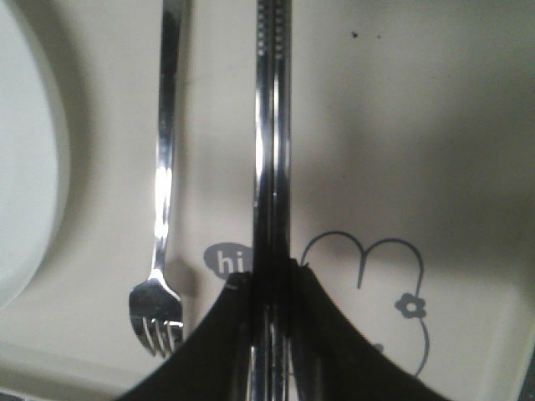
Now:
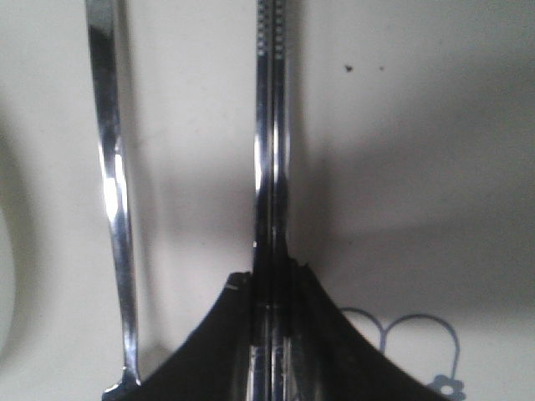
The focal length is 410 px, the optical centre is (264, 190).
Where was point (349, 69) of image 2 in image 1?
[354, 36]
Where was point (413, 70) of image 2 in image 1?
[402, 40]
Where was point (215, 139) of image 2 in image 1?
[246, 84]
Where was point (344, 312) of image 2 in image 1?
[334, 235]
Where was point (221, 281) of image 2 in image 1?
[238, 204]
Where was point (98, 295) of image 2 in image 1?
[135, 210]
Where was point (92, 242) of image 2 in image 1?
[137, 165]
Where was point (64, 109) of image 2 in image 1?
[131, 52]
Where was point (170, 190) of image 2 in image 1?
[206, 125]
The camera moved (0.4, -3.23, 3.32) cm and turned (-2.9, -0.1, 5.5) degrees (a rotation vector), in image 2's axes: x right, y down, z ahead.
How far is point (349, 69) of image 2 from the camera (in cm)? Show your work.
Match in image 1: (354, 36)
Lens distortion: small
Corrected for the turn = (354, 36) rotated by (2.9, 0.1, -5.5) degrees = (340, 4)
Parallax in y = 4 - 69 = -65 px
Pixels from centre = 4 - 190 = -186 px
Depth = (focal length · move down - pixels from centre · move ahead) / parallax = (410 · (-3.23) - (-186) · 3.32) / (-65) = (-1324.3 - (-617.52)) / (-65) = -706.78 / (-65) = 10.9 cm
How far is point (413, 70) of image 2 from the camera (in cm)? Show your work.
Match in image 1: (402, 40)
Lens distortion: small
Corrected for the turn = (402, 40) rotated by (2.9, 0.1, -5.5) degrees = (389, 3)
Parallax in y = 3 - 70 = -67 px
Pixels from centre = 3 - 190 = -187 px
Depth = (focal length · move down - pixels from centre · move ahead) / parallax = (410 · (-3.23) - (-187) · 3.32) / (-67) = (-1324.3 - (-620.84)) / (-67) = -703.46 / (-67) = 10.5 cm
